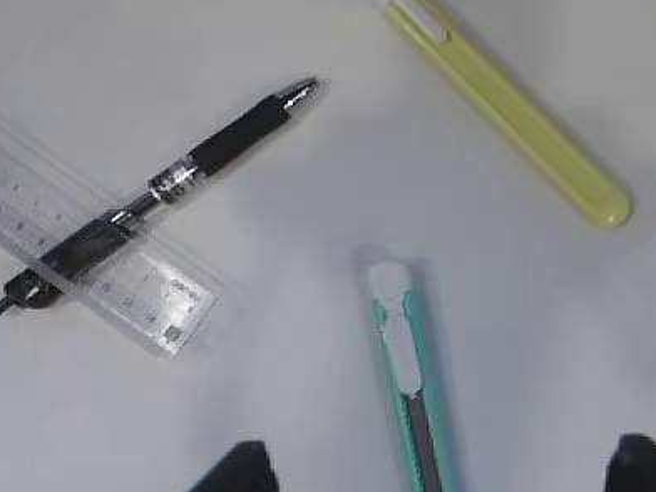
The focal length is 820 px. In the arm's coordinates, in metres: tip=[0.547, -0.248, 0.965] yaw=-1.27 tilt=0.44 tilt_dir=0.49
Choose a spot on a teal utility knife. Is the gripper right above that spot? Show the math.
Teal utility knife: at (395, 303)
Going straight down, the gripper lands at: (466, 360)
Gap right in the image ~ -0.025 m
Gap up in the image ~ 0.021 m
Image right, in the arm's axes = (cos(yaw), sin(yaw)) = (cos(-1.27), sin(-1.27)) = (0.296, -0.955)
Image up, in the arm's axes = (-sin(yaw), cos(yaw)) = (0.955, 0.296)
Move = gap right * image right + gap up * image up = -0.025 * (0.296, -0.955) + 0.021 * (0.955, 0.296) = (0.013, 0.030) m
Goal = tip + move = (0.547, -0.248) + (0.013, 0.030) = (0.560, -0.218) m
Distance to move = sqrt(0.013**2 + 0.030**2) = 0.033 m
Lined up (within 0.02 m)? 0.033 >= 0.02, so no
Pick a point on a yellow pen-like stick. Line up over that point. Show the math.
Yellow pen-like stick: at (599, 196)
Going straight down, the gripper lands at: (466, 360)
Gap right in the image ~ 0.049 m
Gap up in the image ~ 0.059 m
Image right, in the arm's axes = (cos(yaw), sin(yaw)) = (cos(-1.27), sin(-1.27)) = (0.296, -0.955)
Image up, in the arm's axes = (-sin(yaw), cos(yaw)) = (0.955, 0.296)
Move = gap right * image right + gap up * image up = 0.049 * (0.296, -0.955) + 0.059 * (0.955, 0.296) = (0.071, -0.029) m
Goal = tip + move = (0.547, -0.248) + (0.071, -0.029) = (0.618, -0.277) m
Distance to move = sqrt(0.071**2 + (-0.029)**2) = 0.077 m
Already lined up (within 0.02 m)? 0.077 >= 0.02, so no
